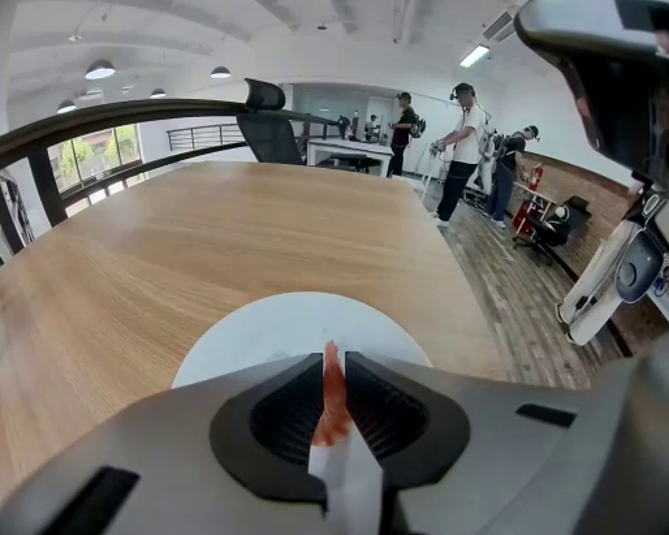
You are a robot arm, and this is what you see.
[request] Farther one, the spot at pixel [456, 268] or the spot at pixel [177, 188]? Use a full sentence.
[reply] Between the spot at pixel [456, 268] and the spot at pixel [177, 188], the one lying at greater depth is the spot at pixel [177, 188].
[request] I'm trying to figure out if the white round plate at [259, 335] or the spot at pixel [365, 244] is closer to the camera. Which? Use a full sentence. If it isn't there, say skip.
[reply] For the white round plate at [259, 335] versus the spot at pixel [365, 244], closer to the camera is the white round plate at [259, 335].
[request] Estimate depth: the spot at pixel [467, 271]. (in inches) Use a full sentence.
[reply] The camera sees the spot at pixel [467, 271] at a depth of 61.9 in.
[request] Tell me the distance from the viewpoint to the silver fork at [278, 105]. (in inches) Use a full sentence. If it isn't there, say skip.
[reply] skip
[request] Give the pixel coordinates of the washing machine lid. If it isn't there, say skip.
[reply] skip
